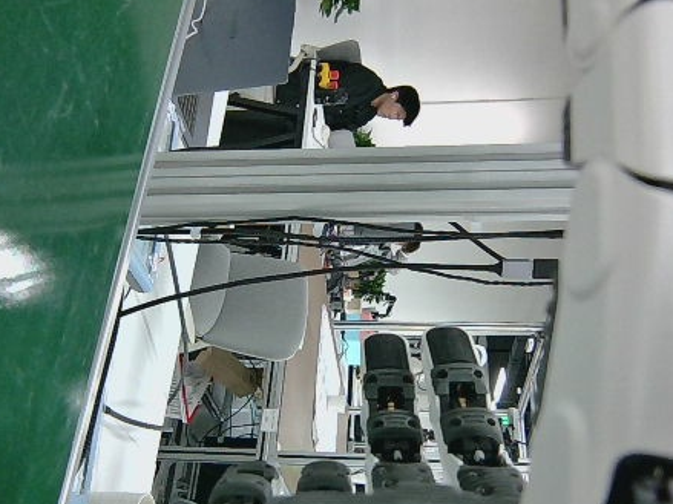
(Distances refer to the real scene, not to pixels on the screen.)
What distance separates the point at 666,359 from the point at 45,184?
272 millimetres

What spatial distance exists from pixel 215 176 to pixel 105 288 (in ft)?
0.778

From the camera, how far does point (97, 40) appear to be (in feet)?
1.211

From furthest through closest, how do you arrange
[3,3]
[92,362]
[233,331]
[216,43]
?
[233,331] → [216,43] → [92,362] → [3,3]

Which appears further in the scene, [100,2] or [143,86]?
[143,86]

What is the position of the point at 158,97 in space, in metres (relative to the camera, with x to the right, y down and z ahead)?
(-0.117, -0.102, 0.476)

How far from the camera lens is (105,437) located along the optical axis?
1008mm

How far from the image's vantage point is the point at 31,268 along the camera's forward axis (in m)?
0.299

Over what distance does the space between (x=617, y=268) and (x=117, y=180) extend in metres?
0.342

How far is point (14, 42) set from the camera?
28.7 cm

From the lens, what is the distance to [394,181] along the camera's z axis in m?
0.581

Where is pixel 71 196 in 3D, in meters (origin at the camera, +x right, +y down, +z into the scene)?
(-0.126, -0.026, 0.339)

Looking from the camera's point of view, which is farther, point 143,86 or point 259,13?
point 259,13

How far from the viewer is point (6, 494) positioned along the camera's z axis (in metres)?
0.278

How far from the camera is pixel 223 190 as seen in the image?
59.4cm

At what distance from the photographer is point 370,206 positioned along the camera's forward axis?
0.583 meters

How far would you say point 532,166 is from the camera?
1.874ft

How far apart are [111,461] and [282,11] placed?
0.860 m

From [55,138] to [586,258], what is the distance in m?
0.277

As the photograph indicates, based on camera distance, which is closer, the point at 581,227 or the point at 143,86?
the point at 581,227

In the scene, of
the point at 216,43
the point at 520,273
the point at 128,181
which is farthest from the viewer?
the point at 216,43

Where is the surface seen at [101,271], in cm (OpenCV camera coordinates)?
(-12.4, 1.1, 37.3)

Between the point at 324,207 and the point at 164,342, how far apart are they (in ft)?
2.569
